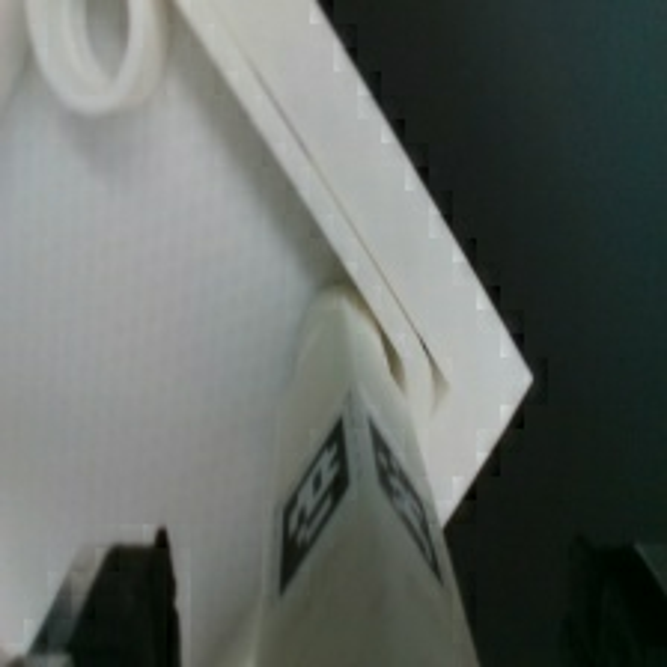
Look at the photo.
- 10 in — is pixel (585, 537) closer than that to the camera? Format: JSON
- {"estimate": true}
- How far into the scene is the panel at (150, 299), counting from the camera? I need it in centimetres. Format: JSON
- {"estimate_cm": 17.6}
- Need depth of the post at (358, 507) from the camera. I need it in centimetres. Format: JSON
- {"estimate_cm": 8.8}
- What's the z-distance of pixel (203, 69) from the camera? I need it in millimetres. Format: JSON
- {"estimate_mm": 164}
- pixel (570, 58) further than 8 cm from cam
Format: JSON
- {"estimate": true}
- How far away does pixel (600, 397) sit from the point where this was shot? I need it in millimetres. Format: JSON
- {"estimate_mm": 192}
